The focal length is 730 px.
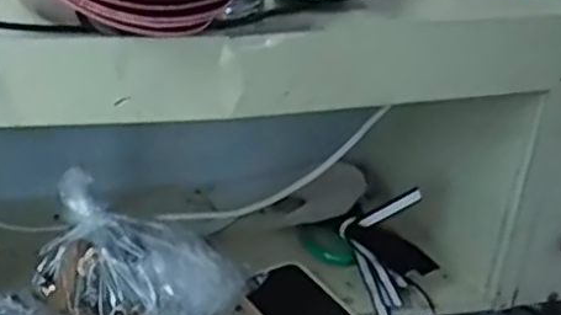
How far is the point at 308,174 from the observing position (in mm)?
851

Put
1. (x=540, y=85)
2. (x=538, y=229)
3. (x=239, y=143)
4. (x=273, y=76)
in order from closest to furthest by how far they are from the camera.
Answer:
(x=273, y=76)
(x=540, y=85)
(x=538, y=229)
(x=239, y=143)

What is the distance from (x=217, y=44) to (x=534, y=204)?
34.5cm

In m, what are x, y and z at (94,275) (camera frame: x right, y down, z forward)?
(-0.141, 0.089, 0.541)

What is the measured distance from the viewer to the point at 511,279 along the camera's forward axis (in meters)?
0.71

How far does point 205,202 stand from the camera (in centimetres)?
84.9

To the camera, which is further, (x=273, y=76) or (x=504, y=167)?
(x=504, y=167)

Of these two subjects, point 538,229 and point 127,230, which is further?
point 538,229

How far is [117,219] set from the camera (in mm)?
573

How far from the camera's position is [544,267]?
718 mm

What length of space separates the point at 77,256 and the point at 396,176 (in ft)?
1.28

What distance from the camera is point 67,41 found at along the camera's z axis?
481 millimetres

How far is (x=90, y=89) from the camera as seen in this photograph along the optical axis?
0.50 metres

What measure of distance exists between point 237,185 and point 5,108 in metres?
0.40

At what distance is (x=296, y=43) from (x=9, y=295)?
10.68 inches

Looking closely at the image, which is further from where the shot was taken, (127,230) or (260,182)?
(260,182)

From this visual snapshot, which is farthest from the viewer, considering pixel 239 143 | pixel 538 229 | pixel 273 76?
pixel 239 143

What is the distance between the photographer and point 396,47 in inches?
26.63

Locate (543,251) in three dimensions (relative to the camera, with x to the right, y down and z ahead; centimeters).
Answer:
(23.9, 8.8, 71.1)

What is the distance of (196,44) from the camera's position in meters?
0.51

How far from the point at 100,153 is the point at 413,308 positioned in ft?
1.21

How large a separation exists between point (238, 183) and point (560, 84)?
36.4 centimetres

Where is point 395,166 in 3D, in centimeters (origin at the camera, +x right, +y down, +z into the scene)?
(12.1, 1.1, 81.1)
